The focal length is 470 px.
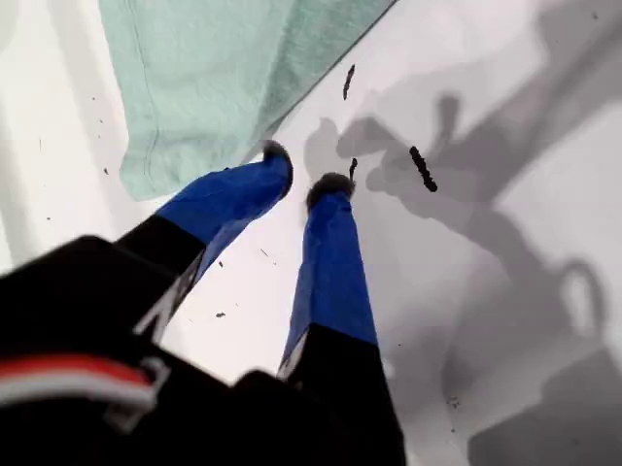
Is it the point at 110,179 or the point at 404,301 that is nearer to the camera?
the point at 404,301

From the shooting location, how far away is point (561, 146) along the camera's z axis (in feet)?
0.419

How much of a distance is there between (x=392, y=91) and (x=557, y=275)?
0.074 metres

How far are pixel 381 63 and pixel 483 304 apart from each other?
0.273 ft

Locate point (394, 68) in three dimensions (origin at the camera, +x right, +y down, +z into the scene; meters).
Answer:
(0.026, -0.051, 0.147)

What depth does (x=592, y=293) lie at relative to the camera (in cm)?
13.5

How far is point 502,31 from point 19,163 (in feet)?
0.999

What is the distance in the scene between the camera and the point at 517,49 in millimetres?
126

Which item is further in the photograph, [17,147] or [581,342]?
[17,147]

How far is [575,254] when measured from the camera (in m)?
0.134

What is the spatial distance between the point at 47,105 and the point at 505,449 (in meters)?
0.283

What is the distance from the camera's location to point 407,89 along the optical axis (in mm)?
147

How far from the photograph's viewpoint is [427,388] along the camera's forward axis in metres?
0.177

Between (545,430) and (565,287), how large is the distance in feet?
0.167

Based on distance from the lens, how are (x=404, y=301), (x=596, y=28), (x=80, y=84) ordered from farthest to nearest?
(x=80, y=84)
(x=404, y=301)
(x=596, y=28)

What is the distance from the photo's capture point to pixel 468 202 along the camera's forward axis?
147 millimetres

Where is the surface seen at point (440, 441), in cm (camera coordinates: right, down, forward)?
(5.0, 7.8, 18.0)

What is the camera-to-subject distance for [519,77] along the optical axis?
0.421 feet

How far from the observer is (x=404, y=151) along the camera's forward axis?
0.503 ft

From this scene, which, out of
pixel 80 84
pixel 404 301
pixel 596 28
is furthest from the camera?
pixel 80 84

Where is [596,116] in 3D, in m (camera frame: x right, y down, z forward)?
(0.073, -0.030, 0.121)

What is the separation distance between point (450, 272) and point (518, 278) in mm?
21
